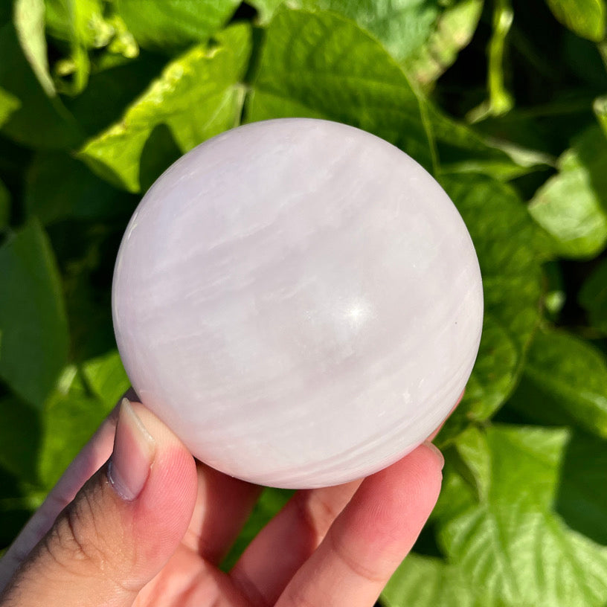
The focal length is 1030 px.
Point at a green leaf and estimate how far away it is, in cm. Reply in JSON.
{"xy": [501, 290], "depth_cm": 25.8}
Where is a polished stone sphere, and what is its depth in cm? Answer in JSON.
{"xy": [297, 303], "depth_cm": 18.9}
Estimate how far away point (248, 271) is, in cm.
19.1
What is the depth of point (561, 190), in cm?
28.3
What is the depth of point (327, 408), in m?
0.193
